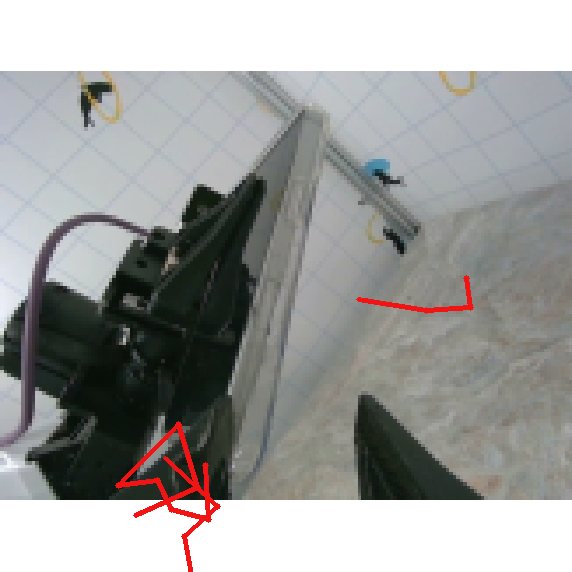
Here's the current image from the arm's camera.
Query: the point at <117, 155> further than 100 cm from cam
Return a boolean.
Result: false
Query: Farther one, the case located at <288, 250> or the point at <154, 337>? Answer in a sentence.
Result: Of the case located at <288, 250> and the point at <154, 337>, the camera is farther from the point at <154, 337>.
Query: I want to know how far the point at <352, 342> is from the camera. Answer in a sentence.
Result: The range from the camera to the point at <352, 342> is 69.1 cm.
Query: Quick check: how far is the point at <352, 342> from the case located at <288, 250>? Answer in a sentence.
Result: The real-world distance between the point at <352, 342> and the case located at <288, 250> is approximately 57.8 cm.
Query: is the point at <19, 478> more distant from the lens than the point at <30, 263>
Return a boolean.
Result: false
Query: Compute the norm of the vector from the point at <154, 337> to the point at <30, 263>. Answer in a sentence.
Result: The distance separating the point at <154, 337> and the point at <30, 263> is roughly 55.3 cm.
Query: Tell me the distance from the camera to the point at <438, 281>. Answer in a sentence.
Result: In this image, the depth of the point at <438, 281> is roughly 59.2 cm.
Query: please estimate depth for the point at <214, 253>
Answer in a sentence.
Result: The camera sees the point at <214, 253> at a depth of 17.9 cm.
